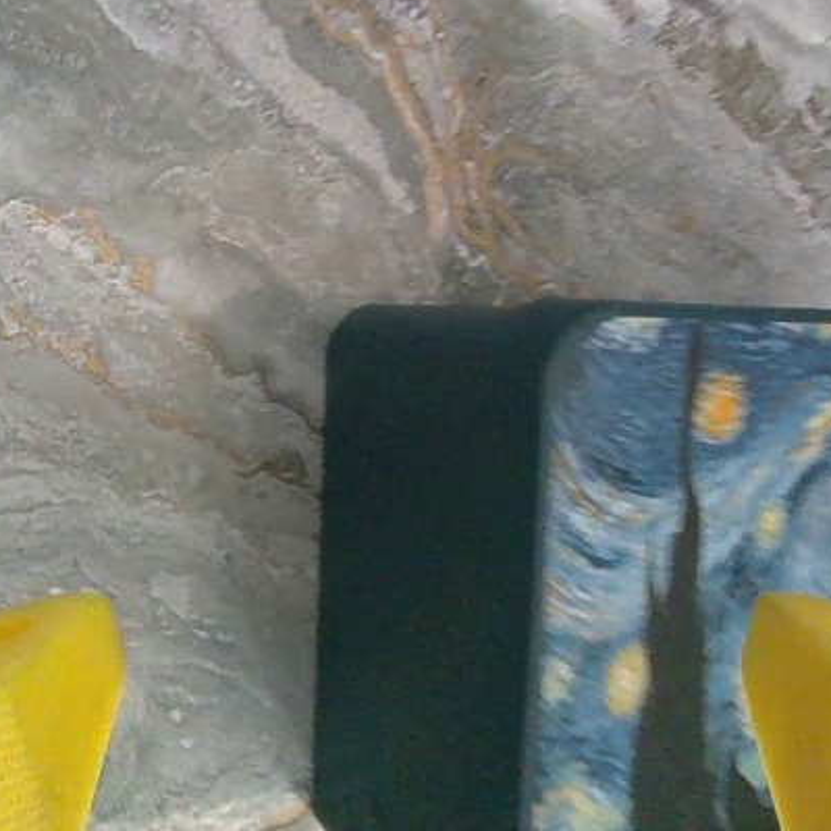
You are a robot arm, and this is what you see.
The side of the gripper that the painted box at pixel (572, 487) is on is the right.
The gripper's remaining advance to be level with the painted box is 3.0cm.
